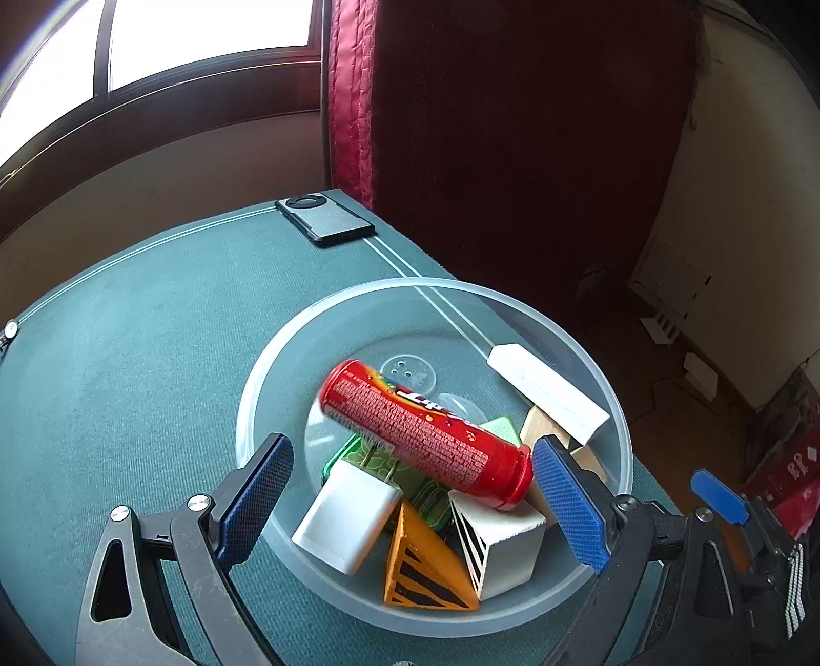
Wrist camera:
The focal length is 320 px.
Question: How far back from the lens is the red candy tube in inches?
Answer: 4.7 inches

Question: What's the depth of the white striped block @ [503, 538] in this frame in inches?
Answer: 4.1 inches

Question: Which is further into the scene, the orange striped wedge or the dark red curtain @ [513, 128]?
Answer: The dark red curtain

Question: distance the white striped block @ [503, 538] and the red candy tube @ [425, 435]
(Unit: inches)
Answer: 2.1 inches

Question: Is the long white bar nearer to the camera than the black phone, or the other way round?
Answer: The long white bar

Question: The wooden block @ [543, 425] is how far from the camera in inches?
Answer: 7.0 inches

